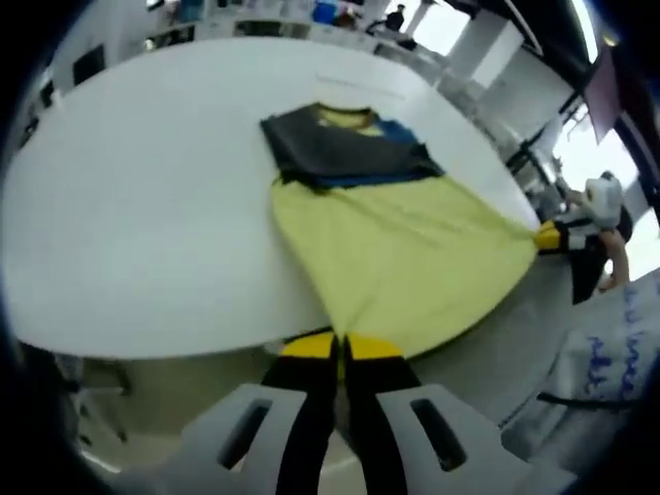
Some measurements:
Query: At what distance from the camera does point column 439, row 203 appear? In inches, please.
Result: 12.7 in
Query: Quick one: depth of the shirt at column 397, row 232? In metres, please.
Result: 0.265 m
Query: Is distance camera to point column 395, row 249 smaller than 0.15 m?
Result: Nope
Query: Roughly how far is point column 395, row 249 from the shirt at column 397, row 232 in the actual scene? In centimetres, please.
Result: 2.7 cm
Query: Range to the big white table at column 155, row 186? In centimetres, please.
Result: 20.9 cm
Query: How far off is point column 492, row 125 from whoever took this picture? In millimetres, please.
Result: 3227 mm
